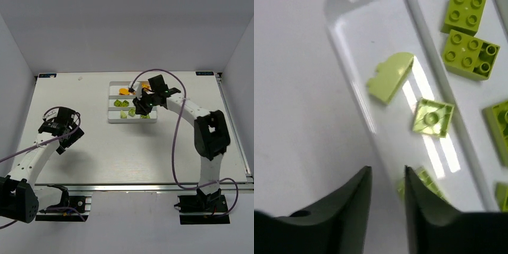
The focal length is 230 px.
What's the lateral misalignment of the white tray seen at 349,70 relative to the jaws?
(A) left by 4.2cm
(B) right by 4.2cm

A

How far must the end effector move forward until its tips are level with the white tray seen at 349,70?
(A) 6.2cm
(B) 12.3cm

B

